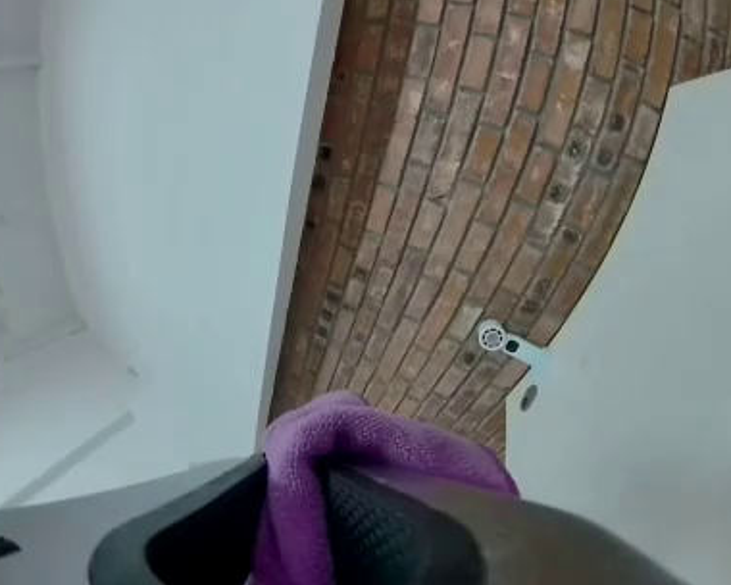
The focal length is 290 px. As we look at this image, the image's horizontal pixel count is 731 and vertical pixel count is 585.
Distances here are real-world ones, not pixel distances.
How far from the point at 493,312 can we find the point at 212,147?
795 mm

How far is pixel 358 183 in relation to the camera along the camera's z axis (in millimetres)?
703

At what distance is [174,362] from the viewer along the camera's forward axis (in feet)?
3.54

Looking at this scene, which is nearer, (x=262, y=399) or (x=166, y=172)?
(x=166, y=172)

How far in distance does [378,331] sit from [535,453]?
19.48 inches

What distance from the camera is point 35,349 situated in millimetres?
1111

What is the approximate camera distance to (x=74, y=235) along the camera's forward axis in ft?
3.38

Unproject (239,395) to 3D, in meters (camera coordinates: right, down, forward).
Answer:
(-0.463, 0.392, 0.978)

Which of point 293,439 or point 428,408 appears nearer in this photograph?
point 293,439

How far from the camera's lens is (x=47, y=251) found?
107.5 centimetres

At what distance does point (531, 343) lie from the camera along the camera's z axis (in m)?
0.70

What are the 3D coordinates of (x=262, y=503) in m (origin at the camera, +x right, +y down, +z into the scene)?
(-0.034, 0.077, 0.086)

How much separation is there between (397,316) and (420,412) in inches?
13.50

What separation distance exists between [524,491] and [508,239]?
503 mm

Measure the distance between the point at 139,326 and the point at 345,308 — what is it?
102.0 cm

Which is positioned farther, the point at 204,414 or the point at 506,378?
the point at 204,414

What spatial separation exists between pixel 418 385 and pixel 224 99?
92.6cm

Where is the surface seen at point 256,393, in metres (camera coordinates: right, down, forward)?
(-0.372, 0.359, 0.932)

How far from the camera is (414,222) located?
69.8 centimetres

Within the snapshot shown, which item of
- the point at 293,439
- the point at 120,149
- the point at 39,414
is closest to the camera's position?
the point at 293,439

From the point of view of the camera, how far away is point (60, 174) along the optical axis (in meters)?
0.88

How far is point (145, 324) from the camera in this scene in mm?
1051

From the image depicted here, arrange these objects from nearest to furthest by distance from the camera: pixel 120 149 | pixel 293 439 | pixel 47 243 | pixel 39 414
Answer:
pixel 293 439, pixel 120 149, pixel 39 414, pixel 47 243
